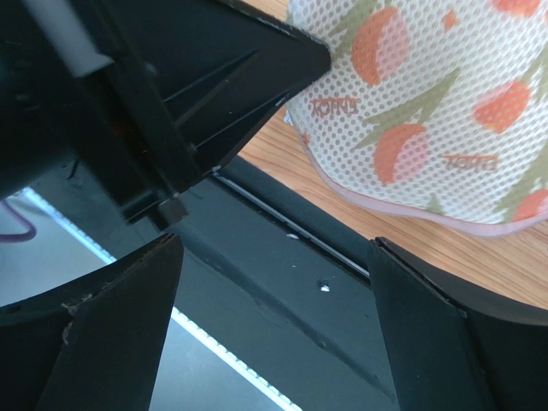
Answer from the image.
[INFO] pixel [443, 256] z-depth: 23.1 cm.
[INFO] lens-to-black rail seen at [283, 257] distance: 27.3 cm.
[INFO] closest to lens, pixel [36, 292] or pixel [518, 351]: Pixel [518, 351].
[INFO] nearer item, pixel [277, 309] vs pixel [181, 158]: Pixel [181, 158].
